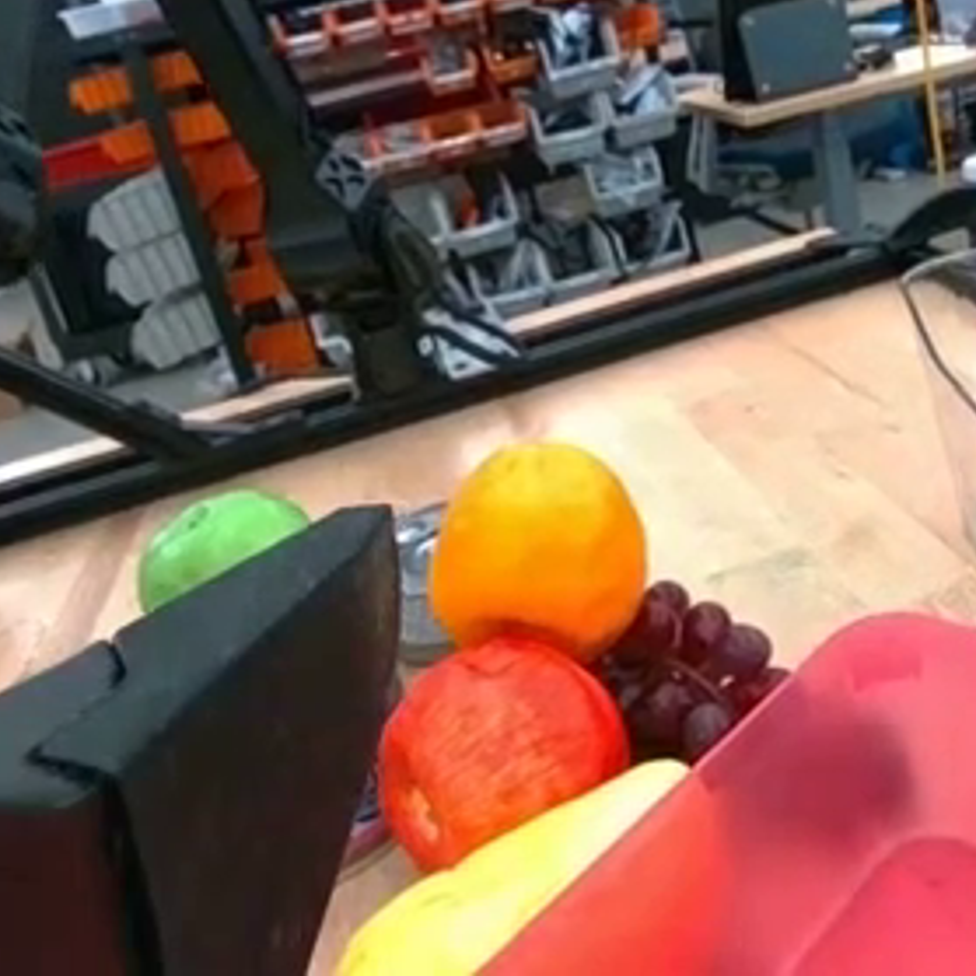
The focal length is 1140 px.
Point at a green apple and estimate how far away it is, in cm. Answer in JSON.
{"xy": [236, 522], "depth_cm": 46.7}
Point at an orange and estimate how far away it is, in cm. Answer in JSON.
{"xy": [540, 540], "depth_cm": 34.6}
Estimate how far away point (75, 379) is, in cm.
70.6
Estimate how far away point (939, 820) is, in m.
0.310
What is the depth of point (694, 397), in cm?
67.7
